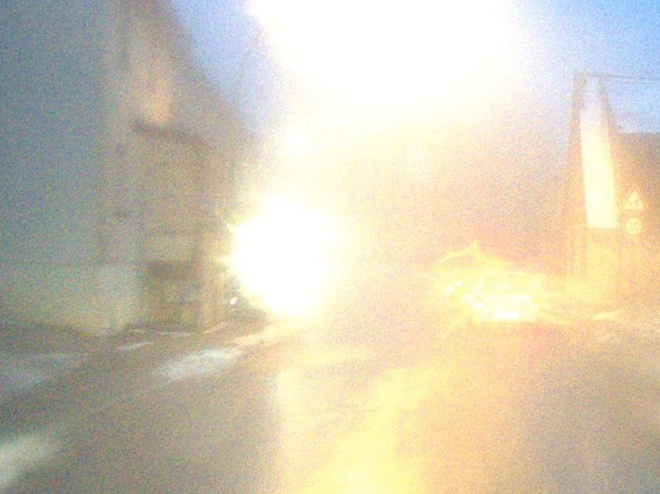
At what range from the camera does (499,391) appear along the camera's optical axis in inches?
598

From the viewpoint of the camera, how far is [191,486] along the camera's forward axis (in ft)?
27.9

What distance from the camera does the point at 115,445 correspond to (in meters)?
10.3

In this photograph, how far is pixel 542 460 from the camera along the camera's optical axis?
9746mm

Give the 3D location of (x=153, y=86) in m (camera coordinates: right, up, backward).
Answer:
(-3.80, 3.34, -27.97)

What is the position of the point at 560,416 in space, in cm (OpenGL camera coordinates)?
(234, -165, -1251)

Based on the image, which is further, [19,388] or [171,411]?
[19,388]

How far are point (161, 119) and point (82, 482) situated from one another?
20.7m

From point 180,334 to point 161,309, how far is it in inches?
147

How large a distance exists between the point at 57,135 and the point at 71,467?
44.1 ft

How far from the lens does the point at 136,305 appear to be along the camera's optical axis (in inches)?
1015

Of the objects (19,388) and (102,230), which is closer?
(19,388)

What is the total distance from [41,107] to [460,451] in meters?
13.9

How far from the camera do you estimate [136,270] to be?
2578 cm

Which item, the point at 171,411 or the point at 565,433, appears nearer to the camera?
the point at 565,433

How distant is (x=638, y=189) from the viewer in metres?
32.1

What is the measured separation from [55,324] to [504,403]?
10706mm

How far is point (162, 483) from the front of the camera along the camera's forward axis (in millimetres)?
8750

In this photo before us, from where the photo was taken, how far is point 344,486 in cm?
852

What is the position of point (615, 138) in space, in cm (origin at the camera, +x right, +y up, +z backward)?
(859, 315, -3699)

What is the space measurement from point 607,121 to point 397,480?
101ft

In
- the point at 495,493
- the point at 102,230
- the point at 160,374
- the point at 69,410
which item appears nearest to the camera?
the point at 495,493

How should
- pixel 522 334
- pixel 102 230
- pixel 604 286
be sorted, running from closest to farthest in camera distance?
pixel 102 230
pixel 522 334
pixel 604 286
